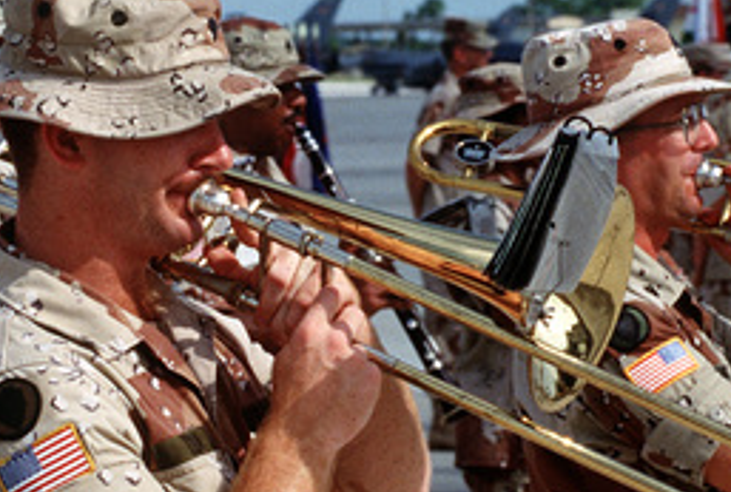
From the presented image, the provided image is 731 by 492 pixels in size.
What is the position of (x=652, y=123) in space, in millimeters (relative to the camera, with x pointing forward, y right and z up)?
(4314, 543, 232)

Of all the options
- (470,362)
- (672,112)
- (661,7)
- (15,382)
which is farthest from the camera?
(661,7)

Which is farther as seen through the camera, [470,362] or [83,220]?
[470,362]

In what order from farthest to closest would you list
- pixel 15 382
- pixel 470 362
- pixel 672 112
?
pixel 470 362, pixel 672 112, pixel 15 382

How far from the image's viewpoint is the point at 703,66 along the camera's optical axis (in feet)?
42.9

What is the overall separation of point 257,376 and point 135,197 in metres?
0.37

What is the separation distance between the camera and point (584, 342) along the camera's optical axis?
11.8 feet

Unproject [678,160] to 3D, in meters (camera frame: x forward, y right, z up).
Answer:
(4.30, 0.59, 0.16)

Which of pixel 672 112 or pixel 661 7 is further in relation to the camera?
pixel 661 7

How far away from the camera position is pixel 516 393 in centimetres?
420

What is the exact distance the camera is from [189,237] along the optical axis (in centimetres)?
309

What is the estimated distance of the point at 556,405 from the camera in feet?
12.2

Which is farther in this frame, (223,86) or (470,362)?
(470,362)

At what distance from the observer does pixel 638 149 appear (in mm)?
4314

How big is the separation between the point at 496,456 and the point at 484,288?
4229 millimetres

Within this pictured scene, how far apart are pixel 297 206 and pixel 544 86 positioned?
122 cm

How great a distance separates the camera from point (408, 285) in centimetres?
320

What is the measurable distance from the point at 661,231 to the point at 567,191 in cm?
118

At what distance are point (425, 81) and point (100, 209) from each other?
68469 millimetres

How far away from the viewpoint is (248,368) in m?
3.25

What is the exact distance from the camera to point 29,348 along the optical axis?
296cm

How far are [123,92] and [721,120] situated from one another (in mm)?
10410

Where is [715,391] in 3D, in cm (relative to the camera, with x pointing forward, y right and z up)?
(395, 61, -25)
